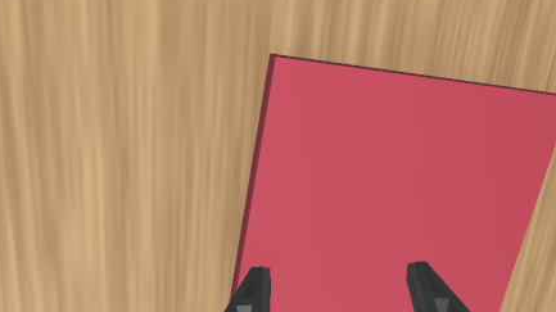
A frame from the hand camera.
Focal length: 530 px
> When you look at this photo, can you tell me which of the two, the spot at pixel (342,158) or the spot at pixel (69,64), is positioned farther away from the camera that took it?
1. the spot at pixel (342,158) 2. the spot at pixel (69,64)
1
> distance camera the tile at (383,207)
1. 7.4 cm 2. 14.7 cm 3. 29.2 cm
2
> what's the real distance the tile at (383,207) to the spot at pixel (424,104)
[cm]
3.1 cm
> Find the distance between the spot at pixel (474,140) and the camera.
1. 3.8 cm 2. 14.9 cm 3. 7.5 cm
2
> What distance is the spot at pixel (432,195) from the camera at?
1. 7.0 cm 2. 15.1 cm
2
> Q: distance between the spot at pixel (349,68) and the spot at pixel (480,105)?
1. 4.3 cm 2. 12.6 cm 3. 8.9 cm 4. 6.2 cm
1
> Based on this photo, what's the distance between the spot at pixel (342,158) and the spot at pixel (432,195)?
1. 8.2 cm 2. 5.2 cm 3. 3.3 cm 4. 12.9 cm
3
